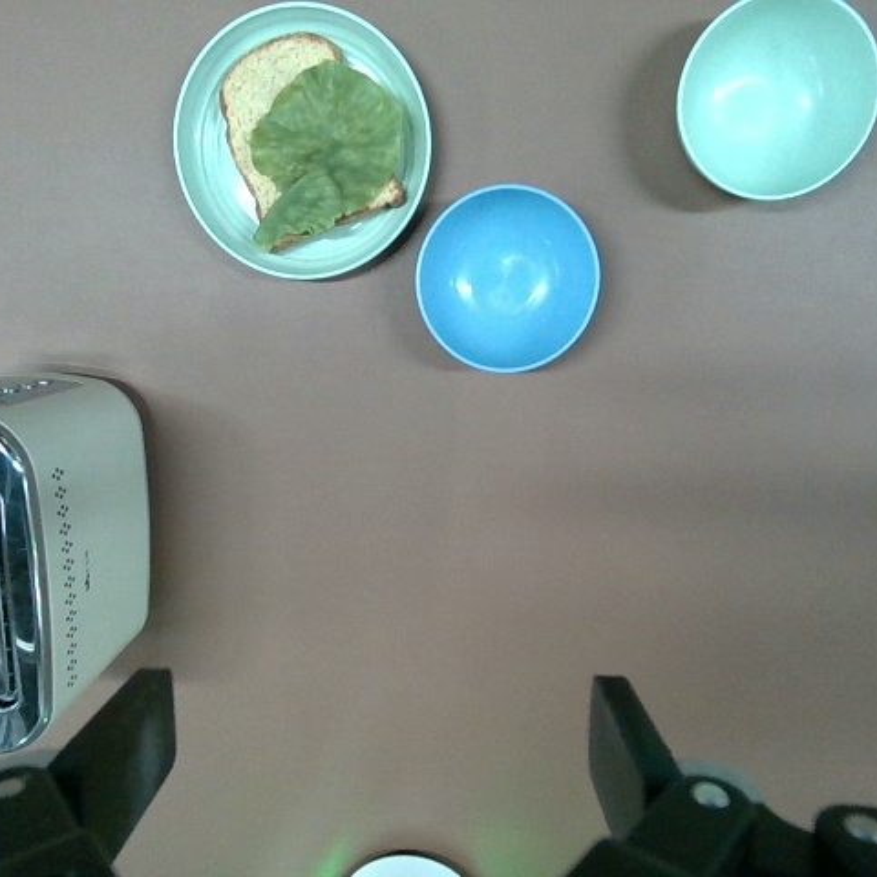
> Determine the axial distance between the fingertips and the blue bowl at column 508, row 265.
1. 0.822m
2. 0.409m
2. 0.409m
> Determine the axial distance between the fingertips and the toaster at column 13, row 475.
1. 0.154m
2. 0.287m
2. 0.287m
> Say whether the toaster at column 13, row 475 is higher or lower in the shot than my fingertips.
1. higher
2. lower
1. higher
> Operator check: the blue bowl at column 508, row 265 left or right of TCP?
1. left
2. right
2. right
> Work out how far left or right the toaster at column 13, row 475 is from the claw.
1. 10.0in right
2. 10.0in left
2. 10.0in left
